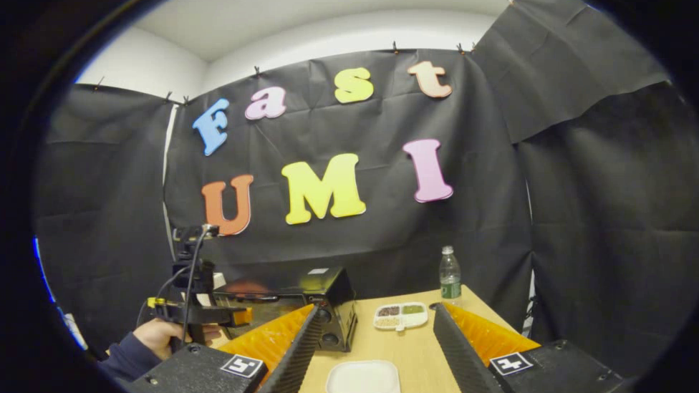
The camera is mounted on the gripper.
Input: Could you estimate how far the point at (490, 374) is from the camera? Answer in a sentence.
Output: From the viewpoint of this photo, the point at (490, 374) is 4.6 centimeters away.
Input: Could you estimate how far the point at (401, 344) is from the camera? Answer in a sentence.
Output: From the viewpoint of this photo, the point at (401, 344) is 43.0 centimeters away.
Input: Could you estimate how far the point at (223, 184) is from the camera? Answer in a sentence.
Output: From the viewpoint of this photo, the point at (223, 184) is 102.6 centimeters away.
